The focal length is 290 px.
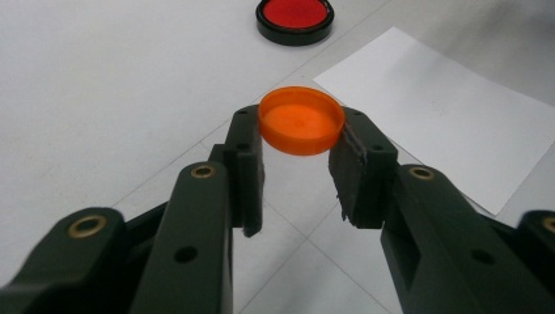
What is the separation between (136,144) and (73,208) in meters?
0.05

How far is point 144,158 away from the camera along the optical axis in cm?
18.0

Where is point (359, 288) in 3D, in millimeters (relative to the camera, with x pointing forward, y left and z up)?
(140, -40, -65)

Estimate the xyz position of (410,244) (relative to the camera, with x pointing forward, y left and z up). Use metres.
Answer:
(0.071, -0.033, -0.022)

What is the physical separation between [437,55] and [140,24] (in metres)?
0.26

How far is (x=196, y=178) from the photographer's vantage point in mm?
72

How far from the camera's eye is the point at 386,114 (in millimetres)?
201

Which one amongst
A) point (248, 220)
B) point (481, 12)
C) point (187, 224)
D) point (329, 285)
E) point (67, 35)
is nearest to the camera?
point (187, 224)

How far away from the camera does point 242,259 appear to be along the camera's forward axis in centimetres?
14.7

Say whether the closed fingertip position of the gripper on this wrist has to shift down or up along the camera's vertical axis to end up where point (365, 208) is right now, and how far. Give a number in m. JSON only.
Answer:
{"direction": "down", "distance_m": 0.020}

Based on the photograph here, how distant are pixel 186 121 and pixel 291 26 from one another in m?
0.12

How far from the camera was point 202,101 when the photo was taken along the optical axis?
0.21m

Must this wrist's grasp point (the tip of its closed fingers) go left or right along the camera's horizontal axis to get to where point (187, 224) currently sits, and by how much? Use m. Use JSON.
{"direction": "left", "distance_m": 0.023}

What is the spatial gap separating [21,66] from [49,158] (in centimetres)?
10.5

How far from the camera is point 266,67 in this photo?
227mm

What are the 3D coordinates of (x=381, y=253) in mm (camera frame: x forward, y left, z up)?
(149, -55, -51)

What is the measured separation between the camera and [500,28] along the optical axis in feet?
0.85

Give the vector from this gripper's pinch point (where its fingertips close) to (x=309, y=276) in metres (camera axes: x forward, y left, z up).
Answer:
(0.035, -0.011, -0.065)

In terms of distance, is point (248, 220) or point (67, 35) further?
point (67, 35)

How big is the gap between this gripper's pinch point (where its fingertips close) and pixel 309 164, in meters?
0.07

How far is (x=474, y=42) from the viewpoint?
0.809ft

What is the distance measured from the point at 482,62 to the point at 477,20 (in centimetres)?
6.2

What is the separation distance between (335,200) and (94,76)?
0.668 feet

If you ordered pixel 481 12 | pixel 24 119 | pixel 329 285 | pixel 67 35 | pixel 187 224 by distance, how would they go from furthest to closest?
1. pixel 481 12
2. pixel 67 35
3. pixel 24 119
4. pixel 329 285
5. pixel 187 224

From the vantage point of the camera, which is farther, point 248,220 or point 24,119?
point 24,119

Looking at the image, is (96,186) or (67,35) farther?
(67,35)

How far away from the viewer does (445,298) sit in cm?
4.9
